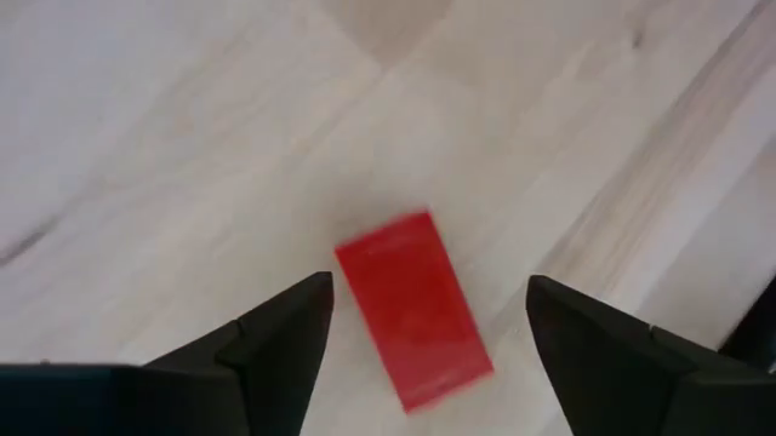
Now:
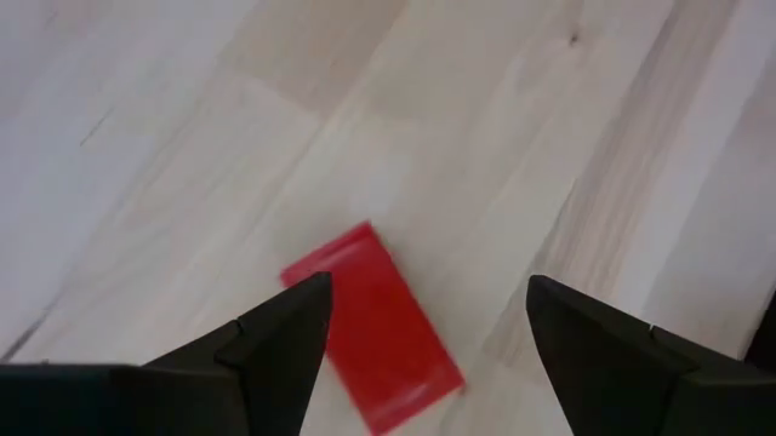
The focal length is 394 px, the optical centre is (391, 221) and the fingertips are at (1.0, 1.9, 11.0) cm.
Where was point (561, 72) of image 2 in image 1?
[619, 71]
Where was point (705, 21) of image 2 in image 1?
[760, 48]
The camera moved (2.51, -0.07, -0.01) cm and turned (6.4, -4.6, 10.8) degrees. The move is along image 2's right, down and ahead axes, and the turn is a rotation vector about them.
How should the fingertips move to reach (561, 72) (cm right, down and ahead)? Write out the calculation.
Same point in image 1: (619, 71)
Lens distortion: small
Corrected for the turn = (619, 71) rotated by (-6.4, 4.6, -10.8) degrees = (623, 71)
Parallax in x = 623 − 561 = 62 px
Pixels from centre = 623 − 391 = 232 px
Depth = (focal length × move right − pixels from centre × move ahead) / parallax = (394 × 2.51 − 232 × (-0.01)) / 62 = (988.94 − (-2.32)) / 62 = 991.26 / 62 = 16.0 cm
Right of the camera ≈ 7.0 cm
Down from the camera ≈ -6.2 cm
Offset = (right, down, depth) − fingertips = (7.0, -6.2, 16.0) − (1.0, 1.9, 11.0) = (6.0, -8.1, 5.0) cm
Would the fingertips close on that exact spot? no
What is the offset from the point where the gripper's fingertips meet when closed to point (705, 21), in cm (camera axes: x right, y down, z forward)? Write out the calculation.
Same point in image 1: (760, 48)
Lens distortion: small
Corrected for the turn = (760, 48) rotated by (-6.4, 4.6, -10.8) degrees = (765, 18)
Parallax in x = 765 − 705 = 60 px
Pixels from centre = 765 − 391 = 374 px
Depth = (focal length × move right − pixels from centre × move ahead) / parallax = (394 × 2.51 − 374 × (-0.01)) / 60 = (988.94 − (-3.74)) / 60 = 992.68 / 60 = 16.5 cm
Right of the camera ≈ 13.3 cm
Down from the camera ≈ -8.5 cm
Offset = (right, down, depth) − fingertips = (13.3, -8.5, 16.5) − (1.0, 1.9, 11.0) = (12.3, -10.4, 5.5) cm
Would the fingertips close on that exact spot? no
